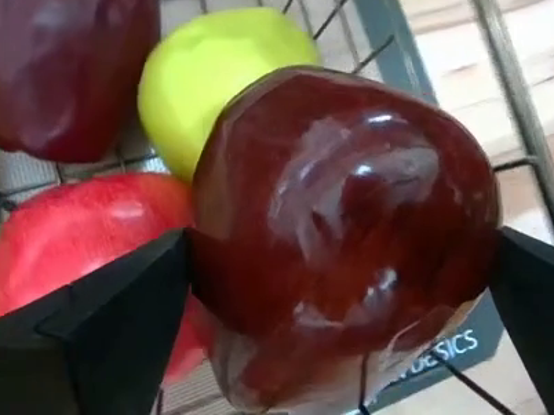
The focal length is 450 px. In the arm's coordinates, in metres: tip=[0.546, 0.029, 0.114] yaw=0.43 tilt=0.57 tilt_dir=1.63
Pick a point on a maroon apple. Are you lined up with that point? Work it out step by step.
Maroon apple: at (339, 217)
Where the gripper would land: (335, 248)
Error right in the picture: about -0.007 m
Error up in the picture: about 0.006 m
Picture right, in the arm's axes = (cos(yaw), sin(yaw)) = (cos(0.43), sin(0.43)) = (0.909, 0.417)
Picture up, in the arm's axes = (-sin(yaw), cos(yaw)) = (-0.417, 0.909)
Move = error right * picture right + error up * picture up = -0.007 * (0.909, 0.417) + 0.006 * (-0.417, 0.909) = (-0.009, 0.003) m
Goal = tip + move = (0.546, 0.029) + (-0.009, 0.003) = (0.537, 0.032) m
Length of the move = sqrt((-0.009)^2 + 0.003^2) = 0.009 m
Lined up (within 0.02 m)? 0.009 < 0.02, so yes
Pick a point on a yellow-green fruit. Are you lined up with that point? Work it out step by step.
Yellow-green fruit: at (203, 83)
Where the gripper would land: (335, 248)
Error right in the picture: about -0.032 m
Error up in the picture: about 0.054 m
Picture right, in the arm's axes = (cos(yaw), sin(yaw)) = (cos(0.43), sin(0.43)) = (0.909, 0.417)
Picture up, in the arm's axes = (-sin(yaw), cos(yaw)) = (-0.417, 0.909)
Move = error right * picture right + error up * picture up = -0.032 * (0.909, 0.417) + 0.054 * (-0.417, 0.909) = (-0.052, 0.036) m
Goal = tip + move = (0.546, 0.029) + (-0.052, 0.036) = (0.494, 0.065) m
Length of the move = sqrt((-0.052)^2 + 0.036^2) = 0.063 m
Lined up (within 0.02 m)? 0.063 >= 0.02, so no
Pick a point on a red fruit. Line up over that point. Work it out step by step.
Red fruit: at (86, 243)
Where the gripper would land: (335, 248)
Error right in the picture: about -0.064 m
Error up in the picture: about 0.002 m
Picture right, in the arm's axes = (cos(yaw), sin(yaw)) = (cos(0.43), sin(0.43)) = (0.909, 0.417)
Picture up, in the arm's axes = (-sin(yaw), cos(yaw)) = (-0.417, 0.909)
Move = error right * picture right + error up * picture up = -0.064 * (0.909, 0.417) + 0.002 * (-0.417, 0.909) = (-0.059, -0.025) m
Goal = tip + move = (0.546, 0.029) + (-0.059, -0.025) = (0.487, 0.004) m
Length of the move = sqrt((-0.059)^2 + (-0.025)^2) = 0.064 m
Lined up already (within 0.02 m)? 0.064 >= 0.02, so no
